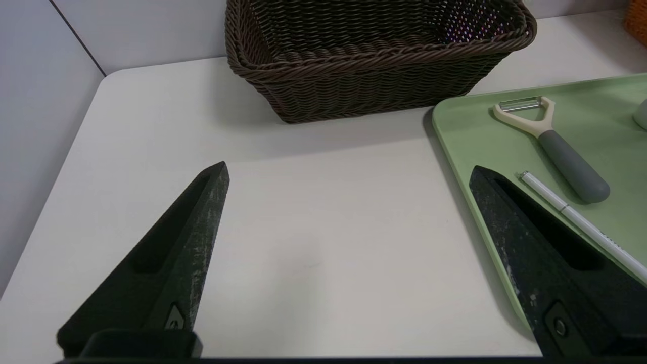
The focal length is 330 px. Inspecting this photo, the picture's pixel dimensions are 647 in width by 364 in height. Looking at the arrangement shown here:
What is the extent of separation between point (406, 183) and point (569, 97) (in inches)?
9.34

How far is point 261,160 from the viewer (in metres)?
0.359

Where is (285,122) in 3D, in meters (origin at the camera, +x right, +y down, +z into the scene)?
(-0.045, -0.074, 0.391)

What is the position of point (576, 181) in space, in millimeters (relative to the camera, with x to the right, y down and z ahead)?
(234, -2, 297)

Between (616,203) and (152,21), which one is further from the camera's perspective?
(152,21)

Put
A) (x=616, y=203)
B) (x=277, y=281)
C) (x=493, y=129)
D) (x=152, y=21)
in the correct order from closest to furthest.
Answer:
(x=277, y=281) < (x=616, y=203) < (x=493, y=129) < (x=152, y=21)

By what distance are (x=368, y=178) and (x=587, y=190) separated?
196mm

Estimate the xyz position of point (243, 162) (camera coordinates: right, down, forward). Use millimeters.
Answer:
(-87, -24, 358)

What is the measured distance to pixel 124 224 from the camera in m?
0.321

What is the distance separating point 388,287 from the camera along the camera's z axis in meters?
0.268

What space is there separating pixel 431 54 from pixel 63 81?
433mm

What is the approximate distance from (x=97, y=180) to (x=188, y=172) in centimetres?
10.2

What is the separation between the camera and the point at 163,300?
0.067m

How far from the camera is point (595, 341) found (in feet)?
0.213

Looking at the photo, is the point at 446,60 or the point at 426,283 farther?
the point at 446,60

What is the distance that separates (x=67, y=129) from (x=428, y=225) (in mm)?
439

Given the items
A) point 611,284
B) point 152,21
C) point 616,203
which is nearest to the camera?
point 611,284

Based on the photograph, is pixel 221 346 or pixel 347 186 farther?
pixel 347 186

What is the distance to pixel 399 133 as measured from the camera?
370 mm

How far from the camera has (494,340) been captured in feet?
0.787

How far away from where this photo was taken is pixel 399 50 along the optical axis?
0.967 ft

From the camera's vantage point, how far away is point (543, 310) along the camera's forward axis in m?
0.081

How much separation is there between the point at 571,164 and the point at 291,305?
28.9 cm
